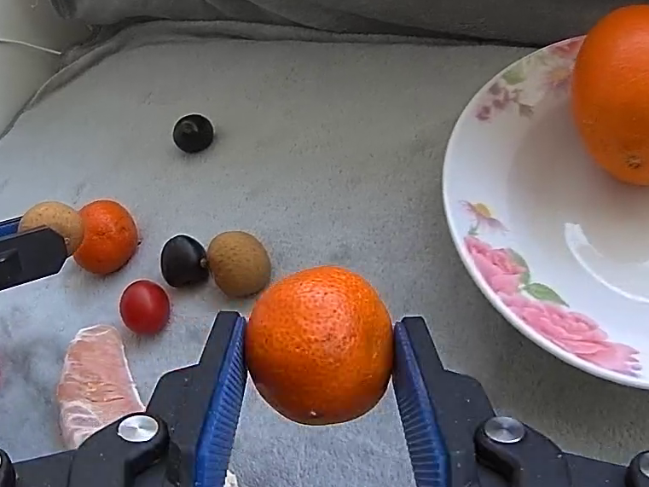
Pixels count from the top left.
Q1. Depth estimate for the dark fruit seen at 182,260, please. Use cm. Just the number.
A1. 24.1

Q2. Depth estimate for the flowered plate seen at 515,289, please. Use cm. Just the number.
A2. 16.4

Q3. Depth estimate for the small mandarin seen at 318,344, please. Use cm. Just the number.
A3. 10.6

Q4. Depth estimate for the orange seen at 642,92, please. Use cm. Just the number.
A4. 16.2

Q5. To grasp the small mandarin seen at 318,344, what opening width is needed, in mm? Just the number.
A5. 32

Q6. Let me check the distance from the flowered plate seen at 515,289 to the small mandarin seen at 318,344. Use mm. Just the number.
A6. 88

